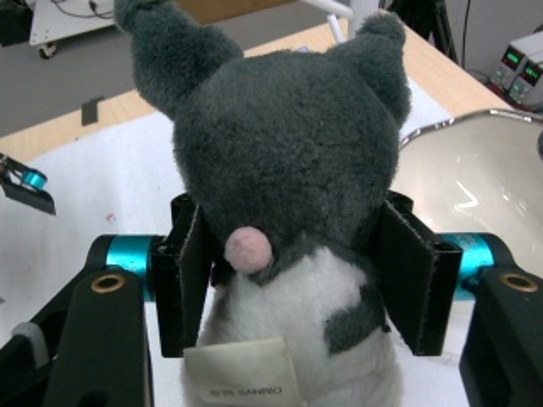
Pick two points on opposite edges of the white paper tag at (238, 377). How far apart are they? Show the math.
Physical size ≈ 2.1 cm
Edges: (193, 383), (294, 371)
Size in pixels = √((294 − 193)² + (383 − 371)²) = 102 px
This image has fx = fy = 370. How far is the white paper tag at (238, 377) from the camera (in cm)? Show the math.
Depth = focal length × physical size ÷ size in pixels = 370 × 2.1 ÷ 102 = 7.6 cm
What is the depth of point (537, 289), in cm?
6.6
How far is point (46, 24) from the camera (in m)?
1.75
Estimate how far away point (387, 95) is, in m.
0.09
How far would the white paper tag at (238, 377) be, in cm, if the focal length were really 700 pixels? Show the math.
Depth = focal length × physical size ÷ size in pixels = 700 × 2.1 ÷ 102 = 14.4 cm
